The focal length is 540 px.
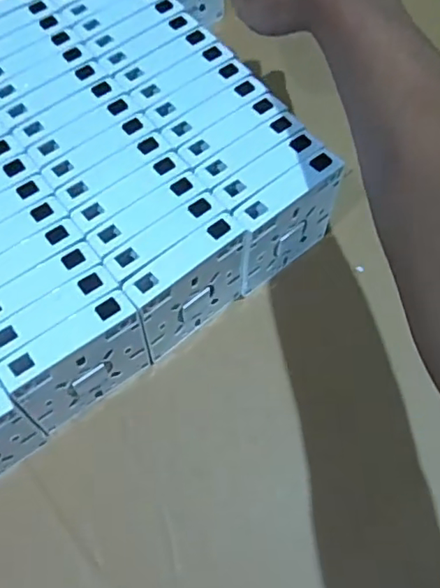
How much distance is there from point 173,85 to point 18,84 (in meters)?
0.115

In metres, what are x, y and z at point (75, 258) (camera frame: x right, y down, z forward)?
(-0.090, -0.021, 0.333)

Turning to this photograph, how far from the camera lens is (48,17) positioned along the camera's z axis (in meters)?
0.435

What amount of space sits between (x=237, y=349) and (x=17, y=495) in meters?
0.181

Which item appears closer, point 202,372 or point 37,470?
point 37,470

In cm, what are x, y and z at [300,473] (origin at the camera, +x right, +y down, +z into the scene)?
(5.3, 12.0, 35.3)

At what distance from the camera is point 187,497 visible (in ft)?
1.129

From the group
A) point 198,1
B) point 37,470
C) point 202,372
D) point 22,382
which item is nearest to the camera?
point 22,382

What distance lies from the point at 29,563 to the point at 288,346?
226 millimetres

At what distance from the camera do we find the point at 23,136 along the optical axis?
0.379m

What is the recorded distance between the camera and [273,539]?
334 mm

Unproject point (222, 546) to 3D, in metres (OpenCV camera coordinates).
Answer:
(0.001, 0.160, 0.333)

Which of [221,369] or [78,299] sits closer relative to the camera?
[78,299]

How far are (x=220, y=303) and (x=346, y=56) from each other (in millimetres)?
179

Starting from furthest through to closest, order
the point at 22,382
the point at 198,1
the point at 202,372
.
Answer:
the point at 198,1
the point at 202,372
the point at 22,382

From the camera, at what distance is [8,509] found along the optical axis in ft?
1.102

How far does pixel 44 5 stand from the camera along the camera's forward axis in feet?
1.455

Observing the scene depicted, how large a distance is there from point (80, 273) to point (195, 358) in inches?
4.40

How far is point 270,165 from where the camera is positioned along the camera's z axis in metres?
0.372

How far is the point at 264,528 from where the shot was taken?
337mm

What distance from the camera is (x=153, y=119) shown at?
0.389 metres

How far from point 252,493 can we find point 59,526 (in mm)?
127

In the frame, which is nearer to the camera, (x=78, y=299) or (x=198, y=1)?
(x=78, y=299)
